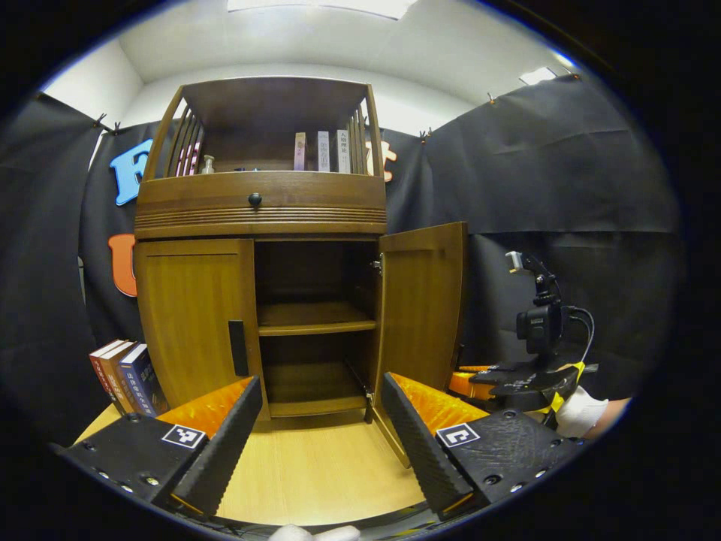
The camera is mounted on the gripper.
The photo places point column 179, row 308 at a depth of 39.1 cm.
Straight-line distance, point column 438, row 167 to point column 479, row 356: 112.1 cm.
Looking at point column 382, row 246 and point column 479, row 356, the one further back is point column 479, row 356.
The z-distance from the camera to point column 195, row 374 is 41.0 cm.
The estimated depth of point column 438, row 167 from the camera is 117.7 cm.
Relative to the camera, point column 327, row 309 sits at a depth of 68.9 cm.
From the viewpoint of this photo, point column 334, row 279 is 90.4 cm away.
